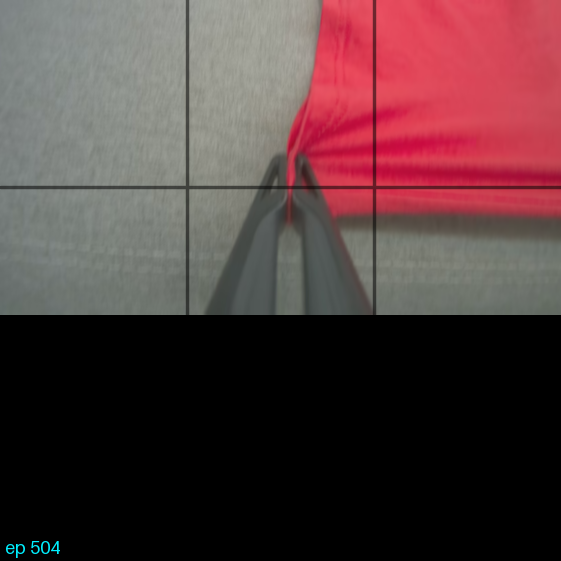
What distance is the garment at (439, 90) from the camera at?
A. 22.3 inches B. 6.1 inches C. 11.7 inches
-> B
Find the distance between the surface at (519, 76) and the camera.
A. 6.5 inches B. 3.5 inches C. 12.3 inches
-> A
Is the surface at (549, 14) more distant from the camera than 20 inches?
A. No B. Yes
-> A
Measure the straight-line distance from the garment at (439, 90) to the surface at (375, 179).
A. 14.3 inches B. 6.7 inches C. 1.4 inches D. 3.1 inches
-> D
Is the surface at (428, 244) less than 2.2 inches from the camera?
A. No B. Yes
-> A
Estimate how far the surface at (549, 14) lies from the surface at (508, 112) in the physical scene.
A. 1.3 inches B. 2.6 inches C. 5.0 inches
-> C
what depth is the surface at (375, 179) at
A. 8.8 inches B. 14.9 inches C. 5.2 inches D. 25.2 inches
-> C
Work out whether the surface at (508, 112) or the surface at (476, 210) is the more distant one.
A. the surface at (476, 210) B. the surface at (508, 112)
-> B
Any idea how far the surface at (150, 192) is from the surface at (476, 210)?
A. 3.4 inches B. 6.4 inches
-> B
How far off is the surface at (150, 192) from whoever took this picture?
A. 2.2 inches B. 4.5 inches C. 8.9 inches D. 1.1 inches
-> B
